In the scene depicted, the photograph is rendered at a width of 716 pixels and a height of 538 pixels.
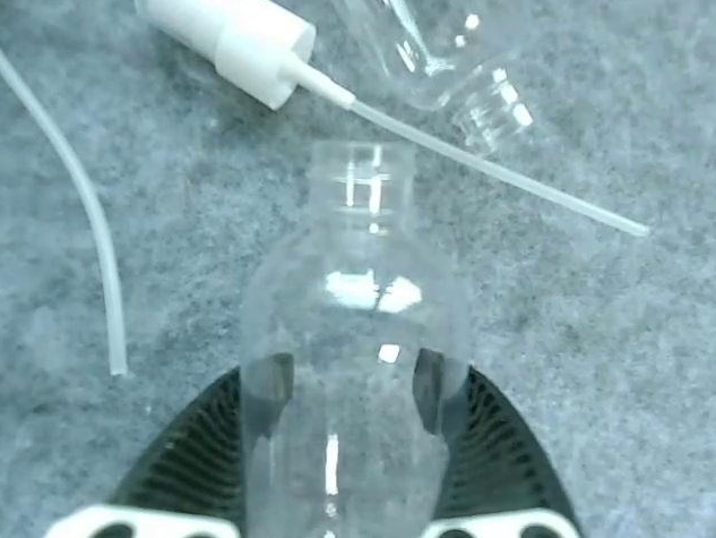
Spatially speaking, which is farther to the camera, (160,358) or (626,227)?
(626,227)

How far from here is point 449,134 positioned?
14.7cm

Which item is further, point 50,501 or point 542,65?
point 542,65

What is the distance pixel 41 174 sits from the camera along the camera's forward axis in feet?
0.433

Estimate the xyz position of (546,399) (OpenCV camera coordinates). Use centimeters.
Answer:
(5.3, 3.7, 14.3)

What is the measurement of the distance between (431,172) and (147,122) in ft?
0.255

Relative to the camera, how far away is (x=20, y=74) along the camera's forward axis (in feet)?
0.442

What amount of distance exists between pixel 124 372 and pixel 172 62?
0.082 m

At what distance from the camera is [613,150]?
15.3cm

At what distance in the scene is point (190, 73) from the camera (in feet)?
0.456

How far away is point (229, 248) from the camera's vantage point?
0.136 m

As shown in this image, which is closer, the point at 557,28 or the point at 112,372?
the point at 112,372

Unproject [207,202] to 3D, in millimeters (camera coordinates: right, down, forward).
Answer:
(-40, -18, 136)

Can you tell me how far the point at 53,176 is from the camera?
0.132m

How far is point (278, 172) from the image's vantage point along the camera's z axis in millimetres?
139

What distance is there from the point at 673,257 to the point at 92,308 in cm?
16.4

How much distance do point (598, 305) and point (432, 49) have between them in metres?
0.089

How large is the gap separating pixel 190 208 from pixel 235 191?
0.012 m

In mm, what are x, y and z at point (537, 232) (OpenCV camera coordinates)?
(52, -11, 147)

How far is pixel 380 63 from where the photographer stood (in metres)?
0.146

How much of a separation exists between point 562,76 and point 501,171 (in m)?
0.036
